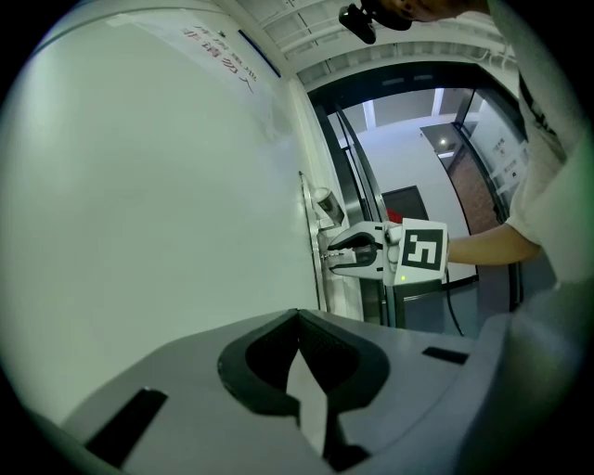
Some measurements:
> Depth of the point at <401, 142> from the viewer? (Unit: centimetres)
~270.5 centimetres
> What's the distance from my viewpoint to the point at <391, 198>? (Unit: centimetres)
~273.8 centimetres
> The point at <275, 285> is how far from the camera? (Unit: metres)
~0.156 metres
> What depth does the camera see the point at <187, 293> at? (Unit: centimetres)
~7.4 centimetres
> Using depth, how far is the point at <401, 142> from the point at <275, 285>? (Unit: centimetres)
~452.6 centimetres
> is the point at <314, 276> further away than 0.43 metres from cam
Nope
